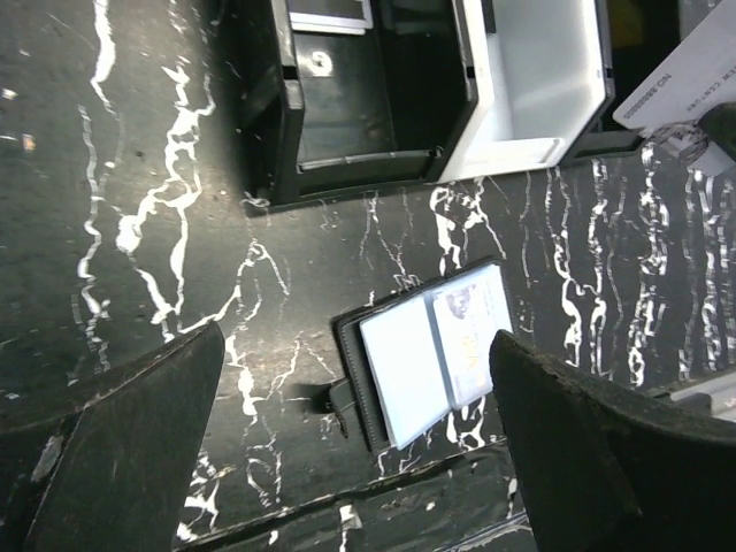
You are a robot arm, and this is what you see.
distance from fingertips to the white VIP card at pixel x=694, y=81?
16.6 centimeters

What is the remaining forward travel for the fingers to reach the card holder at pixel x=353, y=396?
5.9 centimeters

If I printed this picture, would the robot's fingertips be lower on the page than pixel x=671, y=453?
No

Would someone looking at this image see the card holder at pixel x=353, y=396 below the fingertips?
Yes

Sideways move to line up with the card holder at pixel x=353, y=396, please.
Left by 0.3 centimeters

